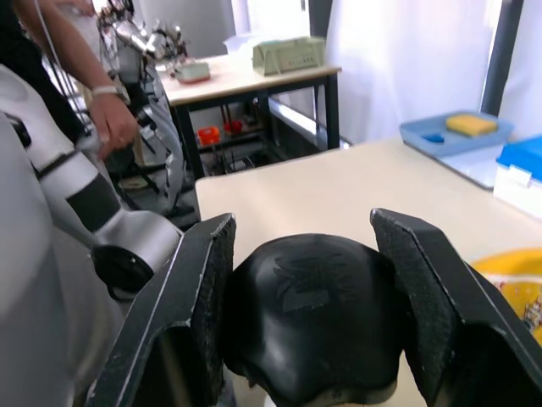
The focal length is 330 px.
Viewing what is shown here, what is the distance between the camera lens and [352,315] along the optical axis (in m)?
0.067

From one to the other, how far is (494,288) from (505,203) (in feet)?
2.109

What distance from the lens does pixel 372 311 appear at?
69 mm

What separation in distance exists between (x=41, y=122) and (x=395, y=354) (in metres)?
0.378

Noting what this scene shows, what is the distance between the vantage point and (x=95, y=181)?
13.70 inches

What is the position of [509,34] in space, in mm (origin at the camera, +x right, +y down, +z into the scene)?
(621, -432, 858)

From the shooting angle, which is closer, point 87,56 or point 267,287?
point 267,287

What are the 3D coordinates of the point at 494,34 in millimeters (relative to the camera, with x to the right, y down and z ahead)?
(609, -451, 894)

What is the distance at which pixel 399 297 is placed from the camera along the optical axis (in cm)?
7.7

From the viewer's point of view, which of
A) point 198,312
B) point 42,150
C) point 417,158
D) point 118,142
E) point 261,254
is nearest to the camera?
point 198,312

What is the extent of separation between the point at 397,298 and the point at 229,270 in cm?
4.2

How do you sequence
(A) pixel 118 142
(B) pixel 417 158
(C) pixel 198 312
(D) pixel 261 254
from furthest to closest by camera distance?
(B) pixel 417 158 > (A) pixel 118 142 > (D) pixel 261 254 > (C) pixel 198 312

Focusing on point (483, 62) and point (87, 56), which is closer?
point (87, 56)

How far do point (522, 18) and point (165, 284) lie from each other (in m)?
1.118

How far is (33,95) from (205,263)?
372 millimetres

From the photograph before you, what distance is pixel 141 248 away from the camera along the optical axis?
1.129ft

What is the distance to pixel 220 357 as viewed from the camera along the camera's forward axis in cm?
7.3

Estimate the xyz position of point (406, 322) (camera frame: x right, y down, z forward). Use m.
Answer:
(0.031, 0.027, 0.074)

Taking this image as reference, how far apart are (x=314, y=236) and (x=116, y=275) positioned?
31.6 centimetres

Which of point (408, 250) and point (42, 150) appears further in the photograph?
point (42, 150)

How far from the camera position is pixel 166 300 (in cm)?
6.1

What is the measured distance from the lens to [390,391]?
0.209 feet

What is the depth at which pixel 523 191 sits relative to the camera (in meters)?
0.541
